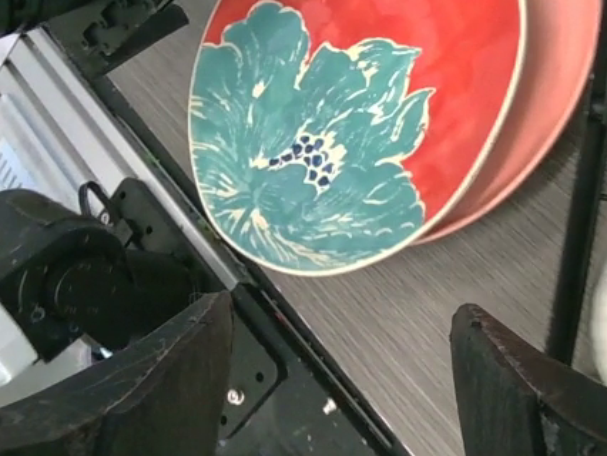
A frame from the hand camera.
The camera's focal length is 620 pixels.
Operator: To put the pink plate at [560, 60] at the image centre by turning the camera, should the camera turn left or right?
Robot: Right
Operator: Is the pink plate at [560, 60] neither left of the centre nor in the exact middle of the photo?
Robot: Yes
